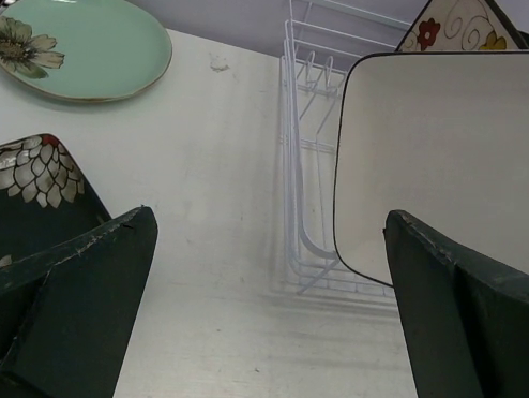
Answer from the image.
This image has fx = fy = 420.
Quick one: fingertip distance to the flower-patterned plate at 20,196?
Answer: Estimated at 324 millimeters.
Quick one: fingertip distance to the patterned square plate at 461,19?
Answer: Estimated at 419 millimeters.
